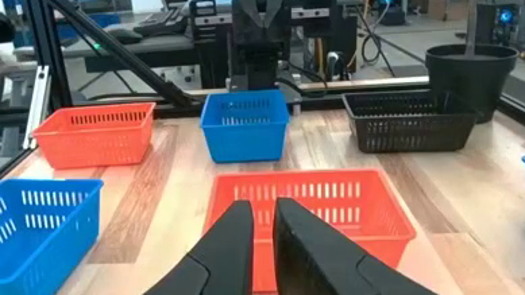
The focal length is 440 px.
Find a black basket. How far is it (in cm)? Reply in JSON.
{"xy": [406, 120], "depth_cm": 54.8}
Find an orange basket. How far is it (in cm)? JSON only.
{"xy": [97, 135], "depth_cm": 57.9}
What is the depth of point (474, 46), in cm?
63.4
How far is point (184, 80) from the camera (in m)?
1.224
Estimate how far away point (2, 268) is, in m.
0.392
